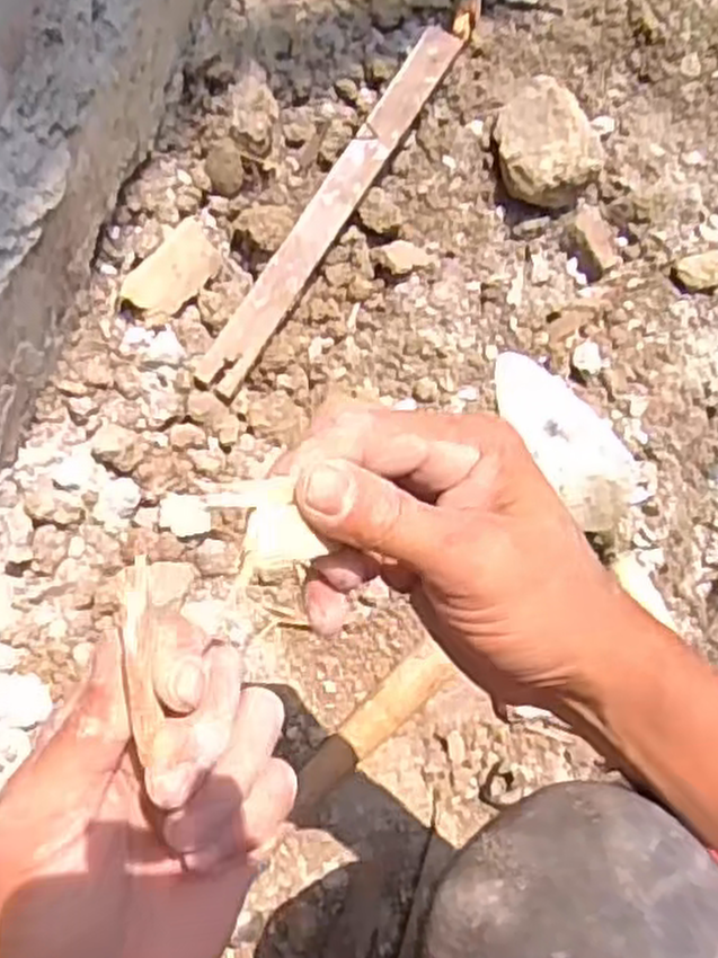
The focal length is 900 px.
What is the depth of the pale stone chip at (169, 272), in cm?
69.0
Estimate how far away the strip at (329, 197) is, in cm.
72.3
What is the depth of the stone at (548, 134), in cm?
78.3
